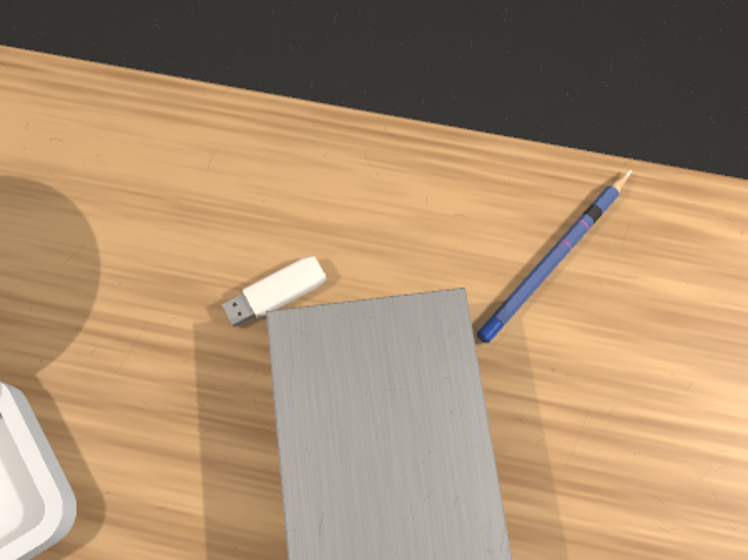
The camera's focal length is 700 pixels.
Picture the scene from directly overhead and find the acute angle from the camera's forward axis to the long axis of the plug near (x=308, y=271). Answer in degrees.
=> 59
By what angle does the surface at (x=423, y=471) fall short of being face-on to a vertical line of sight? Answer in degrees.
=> 0
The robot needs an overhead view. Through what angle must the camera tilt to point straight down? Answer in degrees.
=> 19
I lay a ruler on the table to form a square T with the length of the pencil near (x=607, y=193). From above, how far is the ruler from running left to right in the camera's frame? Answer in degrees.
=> 40
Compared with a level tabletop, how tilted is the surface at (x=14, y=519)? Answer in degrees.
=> 0
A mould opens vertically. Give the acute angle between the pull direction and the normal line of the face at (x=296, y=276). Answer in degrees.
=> 0
